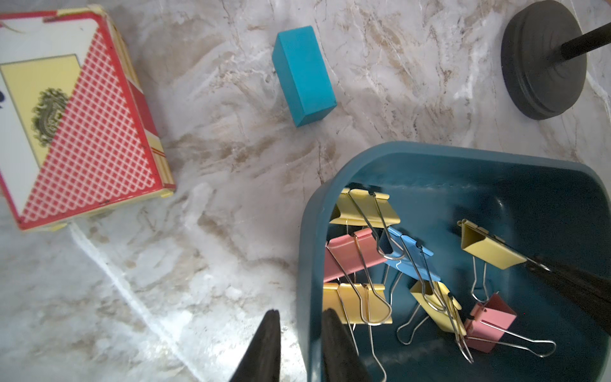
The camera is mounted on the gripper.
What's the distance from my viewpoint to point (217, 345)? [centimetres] 14.6
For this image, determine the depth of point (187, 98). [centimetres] 14.0
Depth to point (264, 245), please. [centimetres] 15.5
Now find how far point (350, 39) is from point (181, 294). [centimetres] 21.7
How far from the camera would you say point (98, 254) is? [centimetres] 12.7
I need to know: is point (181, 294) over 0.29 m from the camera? No.
